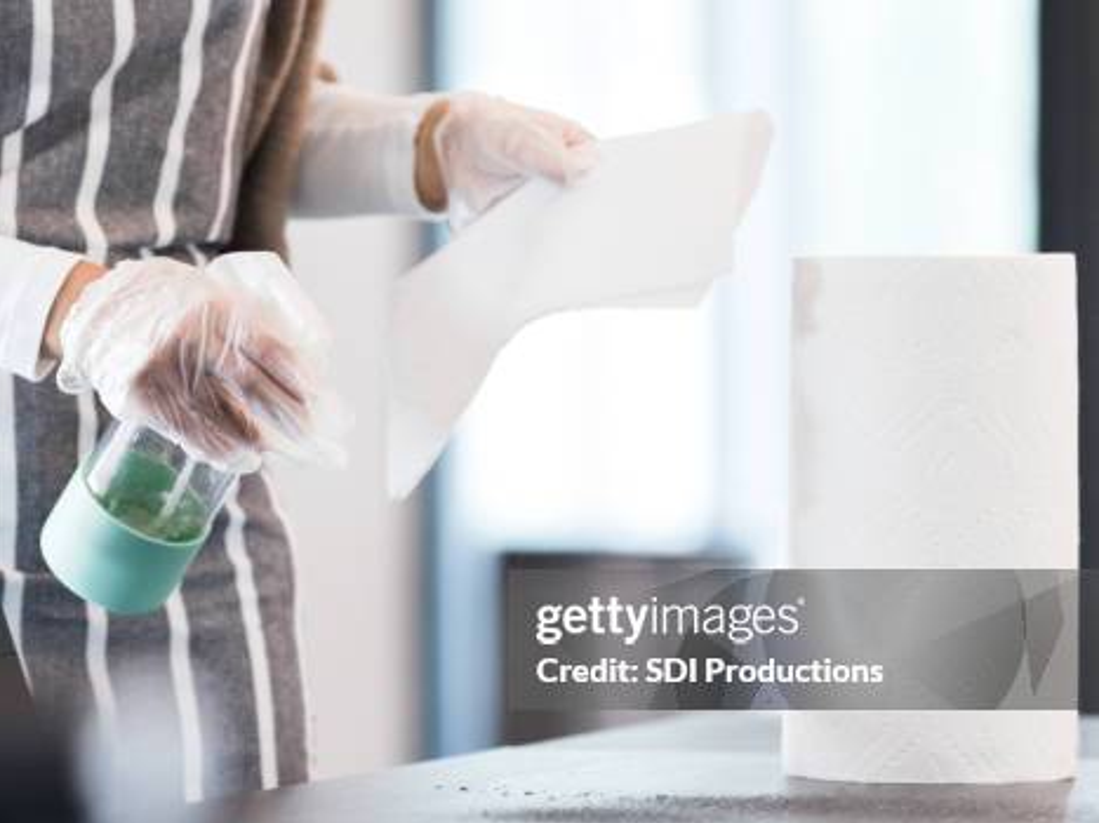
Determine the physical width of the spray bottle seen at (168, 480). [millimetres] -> 80 millimetres
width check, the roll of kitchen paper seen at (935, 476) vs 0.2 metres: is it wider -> no
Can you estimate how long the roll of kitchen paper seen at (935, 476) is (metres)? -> 0.292 metres
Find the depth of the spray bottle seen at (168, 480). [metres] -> 2.089 metres
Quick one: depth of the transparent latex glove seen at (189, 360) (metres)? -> 2.088 metres
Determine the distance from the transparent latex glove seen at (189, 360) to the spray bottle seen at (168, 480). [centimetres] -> 7.4 centimetres
